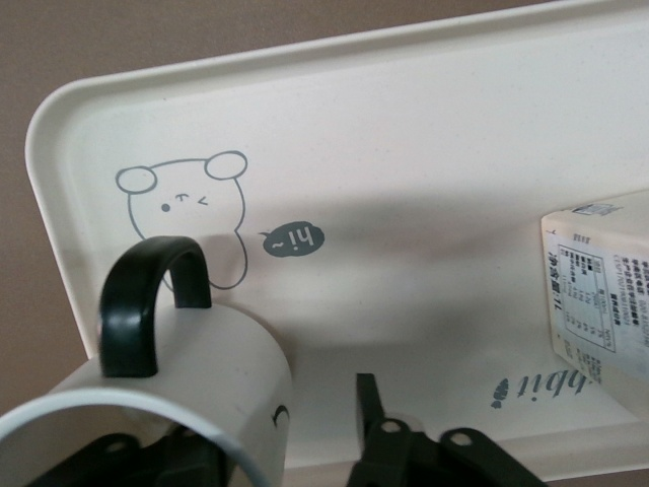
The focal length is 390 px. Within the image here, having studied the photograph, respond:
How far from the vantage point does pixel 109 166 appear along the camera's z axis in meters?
0.172

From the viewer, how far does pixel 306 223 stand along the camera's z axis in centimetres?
17.8

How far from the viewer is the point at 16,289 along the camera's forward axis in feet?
0.614

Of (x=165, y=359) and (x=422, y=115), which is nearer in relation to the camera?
(x=165, y=359)

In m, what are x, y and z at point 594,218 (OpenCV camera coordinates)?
(0.104, -0.011, 0.151)

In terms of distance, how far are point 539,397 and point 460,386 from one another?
0.136 feet

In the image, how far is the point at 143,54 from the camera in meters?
0.164

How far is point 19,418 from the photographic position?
0.341ft

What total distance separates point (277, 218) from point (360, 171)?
4.3 centimetres

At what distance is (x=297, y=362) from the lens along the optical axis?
0.635ft

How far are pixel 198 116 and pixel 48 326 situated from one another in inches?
5.02

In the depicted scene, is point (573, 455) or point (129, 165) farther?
point (573, 455)

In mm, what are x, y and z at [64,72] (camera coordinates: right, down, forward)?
(-112, -75, 166)

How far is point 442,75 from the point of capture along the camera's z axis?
0.165 m

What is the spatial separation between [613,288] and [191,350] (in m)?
0.153

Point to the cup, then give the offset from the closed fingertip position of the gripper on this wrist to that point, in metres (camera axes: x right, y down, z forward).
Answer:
[223, 365], offset (-0.026, -0.021, -0.028)

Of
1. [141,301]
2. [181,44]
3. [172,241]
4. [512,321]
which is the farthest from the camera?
[512,321]

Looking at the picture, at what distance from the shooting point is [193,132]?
0.556ft
